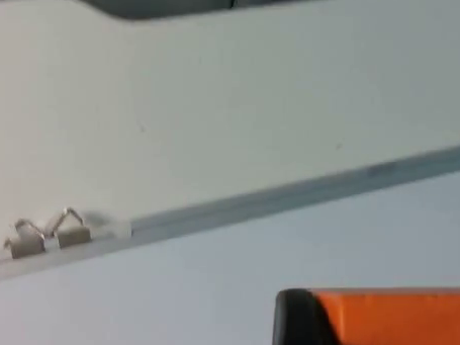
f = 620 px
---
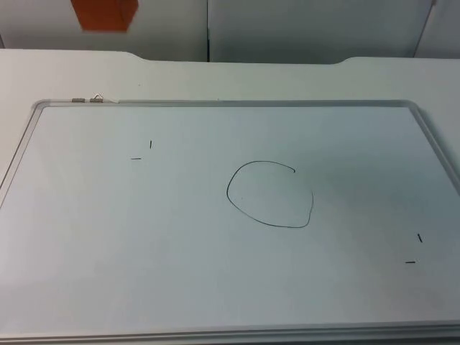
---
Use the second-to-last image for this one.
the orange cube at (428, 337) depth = 11 centimetres
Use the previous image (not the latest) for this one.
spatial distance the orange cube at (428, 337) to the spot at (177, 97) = 34 centimetres
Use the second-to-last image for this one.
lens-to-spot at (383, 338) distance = 11 centimetres
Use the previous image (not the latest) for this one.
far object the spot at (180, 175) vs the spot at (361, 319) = the spot at (180, 175)
